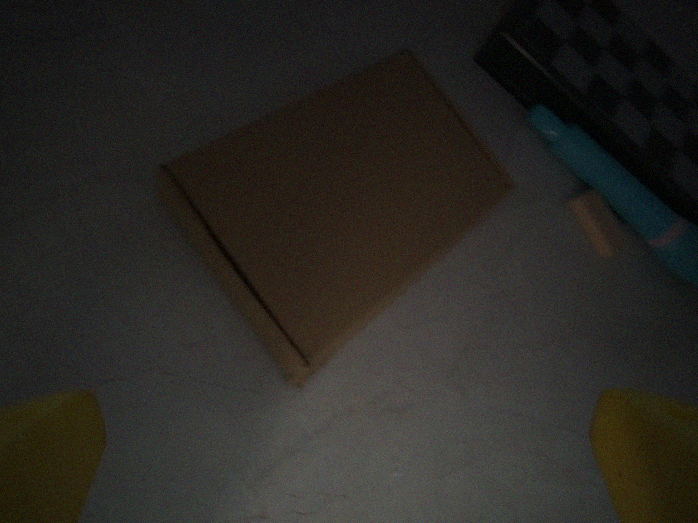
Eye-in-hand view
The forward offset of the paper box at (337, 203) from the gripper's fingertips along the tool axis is 217 millimeters.
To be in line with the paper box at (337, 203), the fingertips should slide 4 millimeters left.
